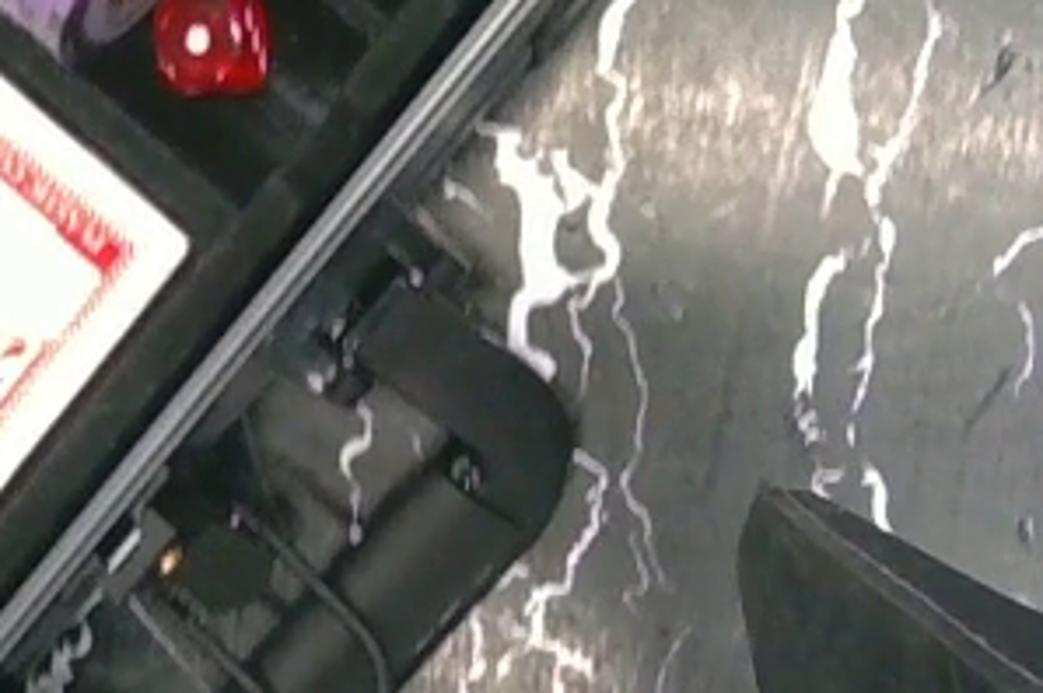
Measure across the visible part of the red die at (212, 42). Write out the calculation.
True size: about 2.1 cm
Opposite edges: (155, 42), (267, 42)
Size in the image = 267 - 155 = 112 px
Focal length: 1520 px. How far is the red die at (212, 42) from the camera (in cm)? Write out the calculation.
Depth = focal length * true size / size in the image = 1520 * 2.1 / 112 = 28.5 cm
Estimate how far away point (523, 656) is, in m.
0.304
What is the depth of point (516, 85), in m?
0.295
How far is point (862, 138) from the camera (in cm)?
28.5
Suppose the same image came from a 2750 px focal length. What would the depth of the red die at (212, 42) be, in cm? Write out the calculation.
Depth = focal length * true size / size in the image = 2750 * 2.1 / 112 = 51.6 cm
